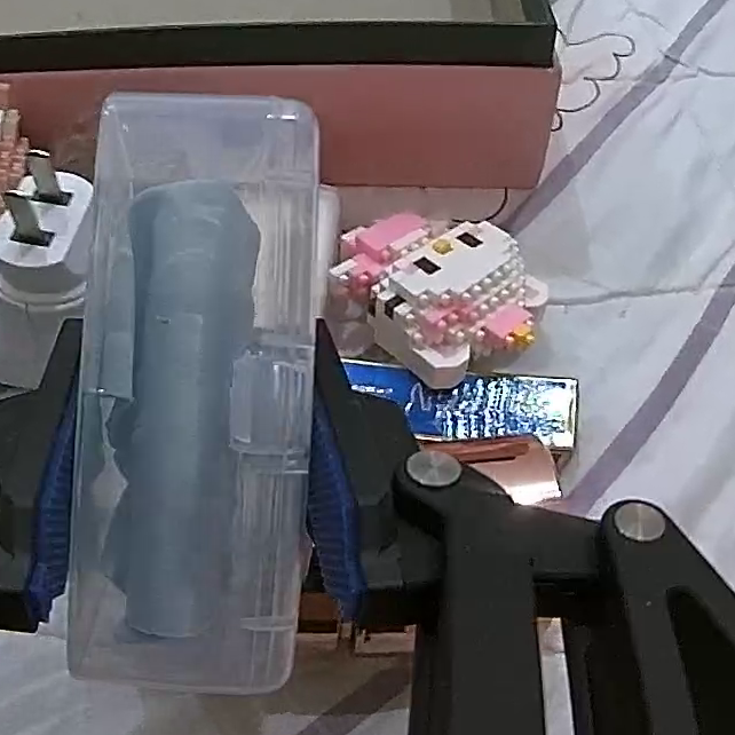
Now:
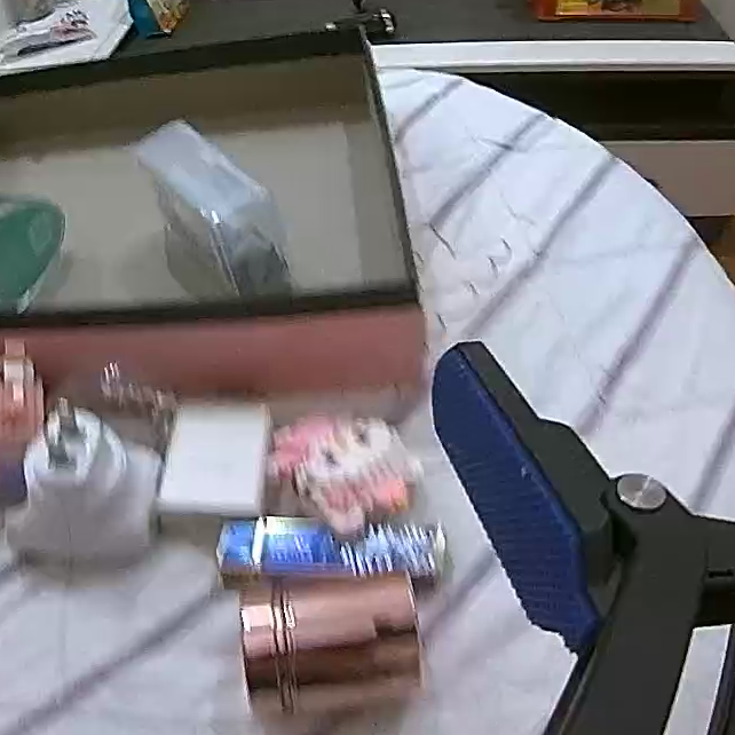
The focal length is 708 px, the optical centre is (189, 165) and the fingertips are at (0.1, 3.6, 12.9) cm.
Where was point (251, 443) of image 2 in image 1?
[312, 230]
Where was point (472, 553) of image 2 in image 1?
[616, 411]
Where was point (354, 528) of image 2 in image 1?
[455, 364]
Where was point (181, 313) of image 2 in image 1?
[218, 42]
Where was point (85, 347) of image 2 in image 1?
[88, 88]
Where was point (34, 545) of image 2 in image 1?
out of view
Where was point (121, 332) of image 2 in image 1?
[138, 71]
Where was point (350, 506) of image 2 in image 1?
[452, 332]
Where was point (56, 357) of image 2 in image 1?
[50, 101]
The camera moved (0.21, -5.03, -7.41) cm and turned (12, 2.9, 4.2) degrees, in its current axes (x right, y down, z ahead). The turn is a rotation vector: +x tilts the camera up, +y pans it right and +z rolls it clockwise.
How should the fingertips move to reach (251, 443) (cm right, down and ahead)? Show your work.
Same point in image 1: (312, 230)
Lens distortion: too large to triangulate
Depth by eye ≈ 25.4 cm
Right of the camera ≈ 2.3 cm
Down from the camera ≈ 10.6 cm
Offset = (right, down, depth) - fingertips = (2.3, 10.6, 25.4) - (0.1, 3.6, 12.9) = (2.2, 7.0, 12.5) cm
Is that point where the fingertips would close? no
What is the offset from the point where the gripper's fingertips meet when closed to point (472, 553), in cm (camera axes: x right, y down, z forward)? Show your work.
Same point in image 1: (616, 411)
Lens distortion: large, but it mostly cancels out here
Corrected for the turn = (616, 411) rotated by (-12, -2.9, -4.2) degrees = (630, 547)
Shift in x = 630 - 472 = 158 px
Pixels from centre = 630 - 189 = 441 px
Depth = (focal length × move right - pixels from centre × move ahead) / shift = (708 × 0.21 - 441 × (-7.41)) / 158 = (148.68 - (-3267.81)) / 158 = 3416.49 / 158 = 21.6 cm
Right of the camera ≈ 10.3 cm
Down from the camera ≈ 14.2 cm
Offset = (right, down, depth) - fingertips = (10.3, 14.2, 21.6) - (0.1, 3.6, 12.9) = (10.2, 10.6, 8.7) cm
Is that point where the fingertips would close? no
